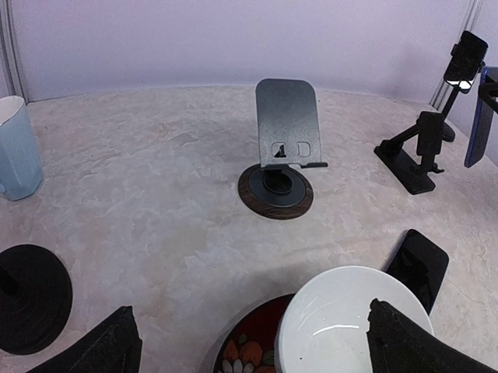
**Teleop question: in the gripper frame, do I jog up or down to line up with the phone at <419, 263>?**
Down.

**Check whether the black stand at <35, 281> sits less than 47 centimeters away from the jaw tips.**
Yes.

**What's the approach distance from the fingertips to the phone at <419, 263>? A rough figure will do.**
Approx. 6 inches.

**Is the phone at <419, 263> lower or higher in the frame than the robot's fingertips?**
Higher.

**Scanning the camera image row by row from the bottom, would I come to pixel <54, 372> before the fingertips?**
Yes.

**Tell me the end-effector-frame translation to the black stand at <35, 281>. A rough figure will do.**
8 inches to the left, then 3 inches down, then 3 inches forward.

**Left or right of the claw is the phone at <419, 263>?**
Right.

